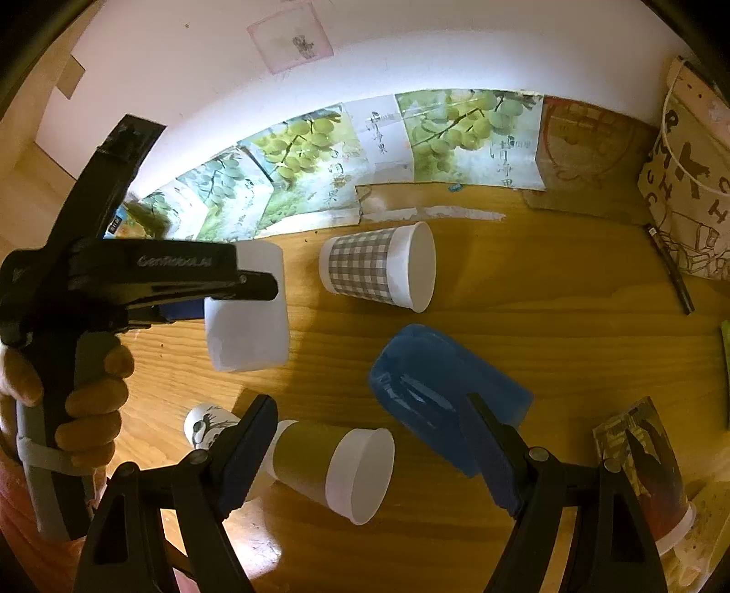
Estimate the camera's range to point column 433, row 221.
10.6 inches.

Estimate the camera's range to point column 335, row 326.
10.3 inches.

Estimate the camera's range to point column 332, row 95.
8.9 inches.

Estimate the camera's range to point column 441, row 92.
8.1 inches.

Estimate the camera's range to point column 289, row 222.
13.0 inches.

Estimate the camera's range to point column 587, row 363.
7.1 inches.

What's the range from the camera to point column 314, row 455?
6.5 inches.

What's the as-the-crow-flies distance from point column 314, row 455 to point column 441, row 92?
13.2 inches.

